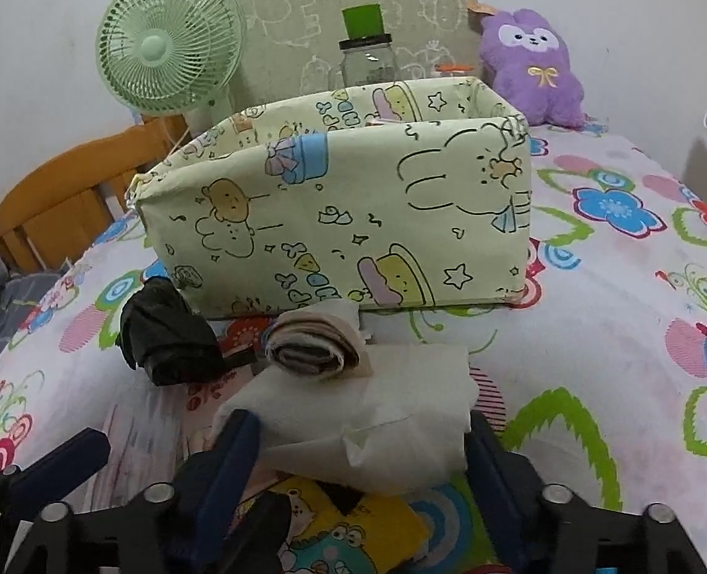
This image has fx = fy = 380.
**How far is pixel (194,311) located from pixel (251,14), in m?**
0.577 meters

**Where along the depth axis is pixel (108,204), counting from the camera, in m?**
0.770 meters

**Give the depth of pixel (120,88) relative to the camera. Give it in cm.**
40.8 centimeters

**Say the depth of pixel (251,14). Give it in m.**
0.518 meters

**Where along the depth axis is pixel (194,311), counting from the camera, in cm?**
22.2 centimeters

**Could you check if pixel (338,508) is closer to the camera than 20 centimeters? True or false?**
true

